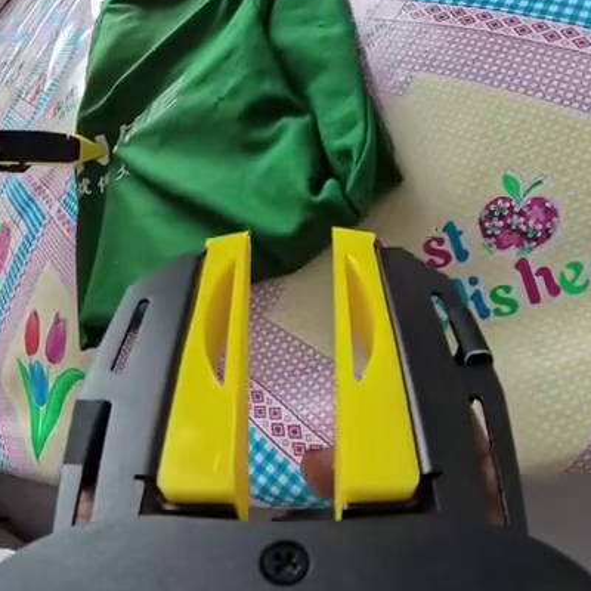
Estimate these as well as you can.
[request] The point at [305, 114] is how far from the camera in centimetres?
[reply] 25.4 centimeters
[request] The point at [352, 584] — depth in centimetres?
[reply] 4.6 centimeters
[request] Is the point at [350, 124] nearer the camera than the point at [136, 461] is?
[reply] no
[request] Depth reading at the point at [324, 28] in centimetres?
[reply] 26.5 centimeters
